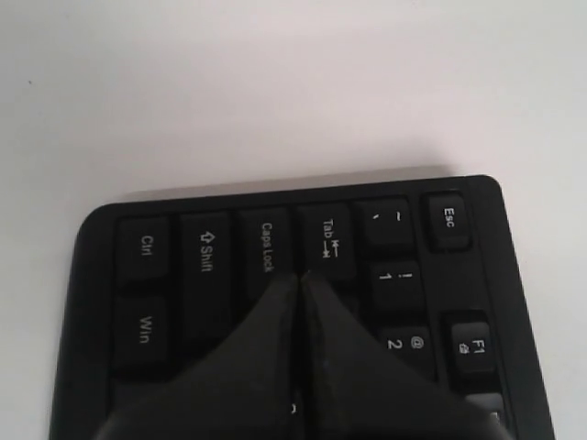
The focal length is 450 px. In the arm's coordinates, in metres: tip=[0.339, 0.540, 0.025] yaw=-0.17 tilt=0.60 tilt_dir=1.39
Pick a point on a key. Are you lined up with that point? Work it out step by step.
Key: pixel (326, 231)
Spot straight below the gripper: (295, 326)
Gap right in the image ≈ 0.009 m
Gap up in the image ≈ 0.029 m
Image right, in the arm's axes = (cos(yaw), sin(yaw)) = (cos(-0.17), sin(-0.17)) = (0.986, -0.169)
Image up, in the arm's axes = (-sin(yaw), cos(yaw)) = (0.169, 0.986)
Move = gap right × image right + gap up × image up = 0.009 × (0.986, -0.169) + 0.029 × (0.169, 0.986) = (0.014, 0.027) m
New position = tip + move = (0.339, 0.540) + (0.014, 0.027) = (0.353, 0.567) m
Length of the move = √(0.014² + 0.027²) = 0.030 m
Lined up (within 0.02 m)? 0.030 ≥ 0.02, so no
